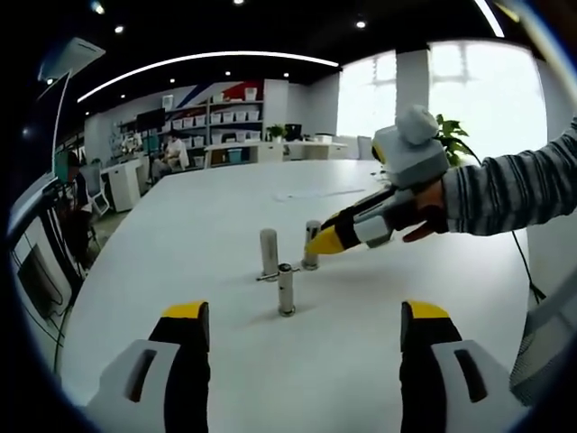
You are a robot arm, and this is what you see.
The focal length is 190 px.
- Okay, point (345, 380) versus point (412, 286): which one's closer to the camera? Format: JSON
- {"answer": "point (345, 380)"}
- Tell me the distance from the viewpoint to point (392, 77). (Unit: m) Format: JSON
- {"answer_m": 2.367}
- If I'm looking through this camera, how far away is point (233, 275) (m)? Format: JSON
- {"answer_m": 0.234}
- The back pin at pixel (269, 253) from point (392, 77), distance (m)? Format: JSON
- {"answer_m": 3.752}
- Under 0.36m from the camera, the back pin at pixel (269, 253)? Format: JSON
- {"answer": true}
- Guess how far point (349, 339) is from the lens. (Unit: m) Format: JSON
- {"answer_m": 0.156}
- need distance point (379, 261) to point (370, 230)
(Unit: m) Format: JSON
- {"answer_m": 0.115}
